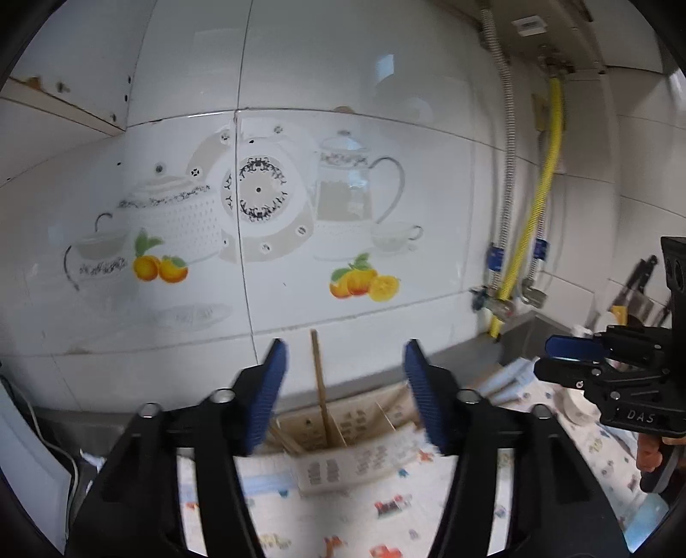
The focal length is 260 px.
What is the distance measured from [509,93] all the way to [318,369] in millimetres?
491

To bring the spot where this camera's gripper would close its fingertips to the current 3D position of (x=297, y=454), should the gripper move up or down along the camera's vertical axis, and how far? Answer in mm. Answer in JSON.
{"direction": "down", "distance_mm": 144}

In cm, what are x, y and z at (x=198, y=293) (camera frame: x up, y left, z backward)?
(-1.7, 16.0, -25.6)

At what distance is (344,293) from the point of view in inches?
12.94

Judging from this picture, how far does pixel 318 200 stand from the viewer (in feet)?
0.913

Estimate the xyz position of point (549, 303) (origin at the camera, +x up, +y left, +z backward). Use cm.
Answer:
(-6.6, -51.7, -52.2)

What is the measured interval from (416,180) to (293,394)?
33.7 cm

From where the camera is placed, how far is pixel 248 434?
0.072 m

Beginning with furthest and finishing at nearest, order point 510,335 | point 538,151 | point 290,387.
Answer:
point 510,335 > point 538,151 > point 290,387

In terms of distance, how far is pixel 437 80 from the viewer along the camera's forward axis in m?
0.280

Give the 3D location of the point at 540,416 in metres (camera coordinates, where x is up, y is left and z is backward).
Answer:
(-0.047, -0.066, -0.062)

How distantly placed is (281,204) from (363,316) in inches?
7.12

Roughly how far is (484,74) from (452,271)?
1.165 feet

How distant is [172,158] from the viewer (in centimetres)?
20.1

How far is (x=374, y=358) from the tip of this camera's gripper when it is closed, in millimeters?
274

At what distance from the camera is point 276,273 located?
28.6cm

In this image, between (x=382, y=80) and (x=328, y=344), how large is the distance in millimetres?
349

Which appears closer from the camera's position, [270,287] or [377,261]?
[270,287]

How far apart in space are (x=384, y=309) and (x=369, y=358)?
8.1cm

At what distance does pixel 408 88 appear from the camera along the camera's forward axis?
0.270 m

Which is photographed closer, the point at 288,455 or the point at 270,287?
the point at 288,455

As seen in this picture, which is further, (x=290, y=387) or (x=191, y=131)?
(x=290, y=387)

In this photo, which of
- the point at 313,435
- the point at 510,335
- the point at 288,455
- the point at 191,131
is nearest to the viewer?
the point at 191,131

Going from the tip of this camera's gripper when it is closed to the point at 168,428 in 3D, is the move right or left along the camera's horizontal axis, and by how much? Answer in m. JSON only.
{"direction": "left", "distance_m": 0.060}

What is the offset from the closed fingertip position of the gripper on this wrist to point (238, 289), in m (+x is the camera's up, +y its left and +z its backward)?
(0.022, 0.118, -0.143)

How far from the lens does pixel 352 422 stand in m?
0.316

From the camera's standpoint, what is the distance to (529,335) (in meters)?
0.561
